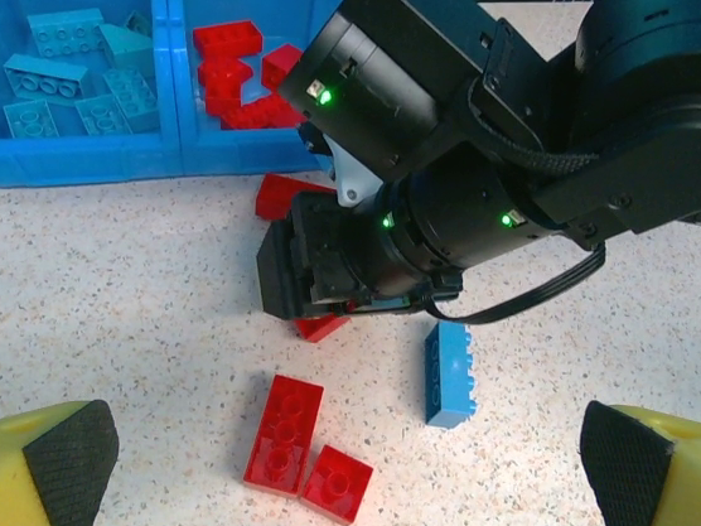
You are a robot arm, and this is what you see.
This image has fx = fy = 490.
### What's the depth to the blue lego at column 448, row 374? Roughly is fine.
Close to 32 cm.

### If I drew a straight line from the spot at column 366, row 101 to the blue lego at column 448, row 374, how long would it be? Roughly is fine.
Roughly 20 cm.

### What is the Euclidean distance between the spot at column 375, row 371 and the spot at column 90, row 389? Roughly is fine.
Approximately 18 cm.

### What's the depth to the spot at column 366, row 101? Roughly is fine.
Estimated at 17 cm.

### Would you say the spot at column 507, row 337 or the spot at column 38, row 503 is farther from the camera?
The farther one is the spot at column 507, row 337.

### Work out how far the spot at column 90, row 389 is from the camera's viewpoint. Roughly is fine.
The camera is 30 cm from the spot at column 90, row 389.

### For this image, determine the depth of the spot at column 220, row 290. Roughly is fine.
Roughly 36 cm.

